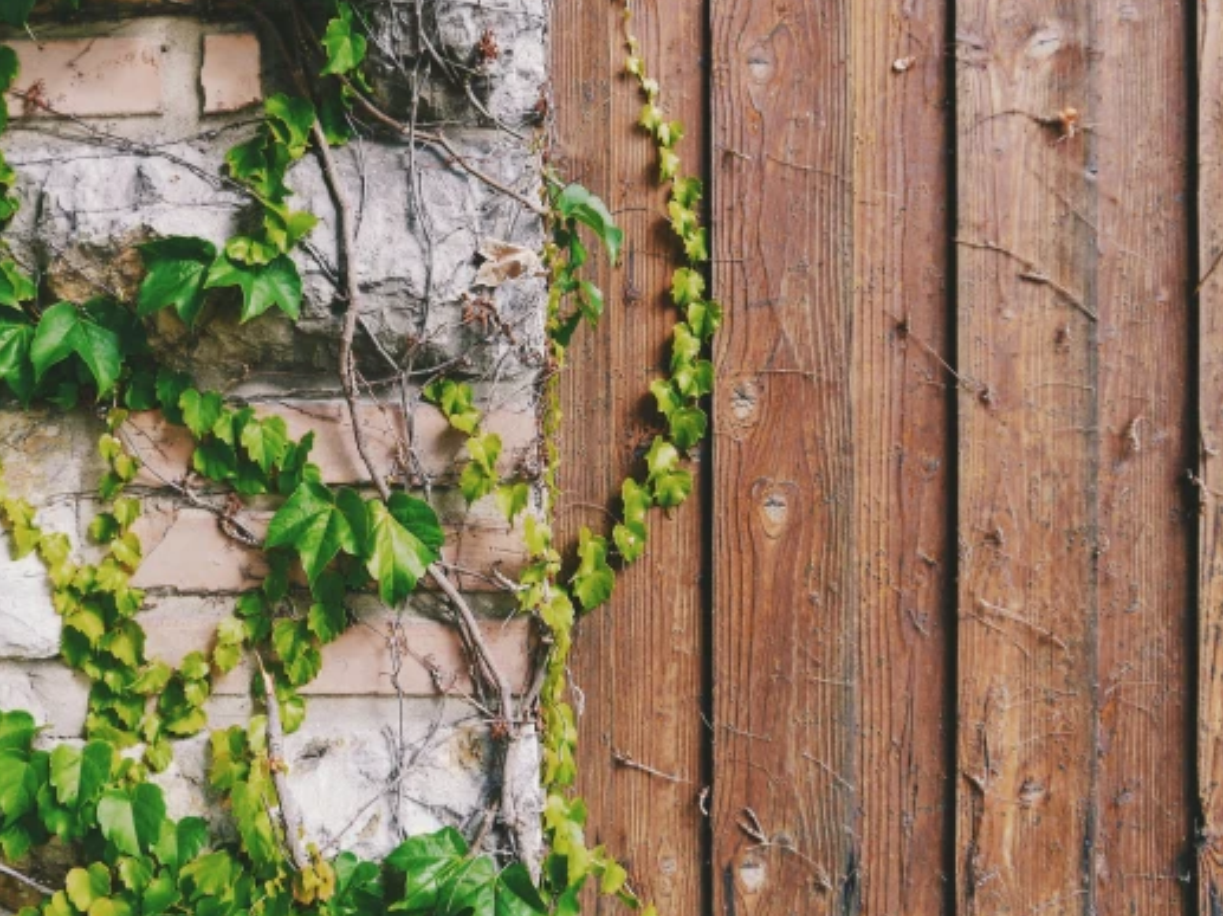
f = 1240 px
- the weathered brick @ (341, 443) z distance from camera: 710 mm
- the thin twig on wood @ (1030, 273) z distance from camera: 768 mm
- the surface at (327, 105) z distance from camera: 701 mm
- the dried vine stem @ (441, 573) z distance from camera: 704 mm
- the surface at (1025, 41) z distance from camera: 766 mm
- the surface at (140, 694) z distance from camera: 710 mm
